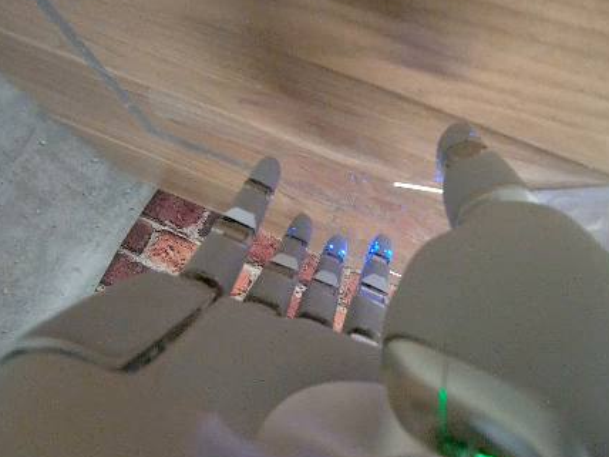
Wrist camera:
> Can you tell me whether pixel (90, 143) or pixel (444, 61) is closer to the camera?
pixel (444, 61)
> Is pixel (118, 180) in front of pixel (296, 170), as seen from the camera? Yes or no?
No.
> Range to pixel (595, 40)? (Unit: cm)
10.9
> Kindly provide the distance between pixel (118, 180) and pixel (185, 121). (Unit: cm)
41.5
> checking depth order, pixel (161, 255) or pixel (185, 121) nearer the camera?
pixel (185, 121)
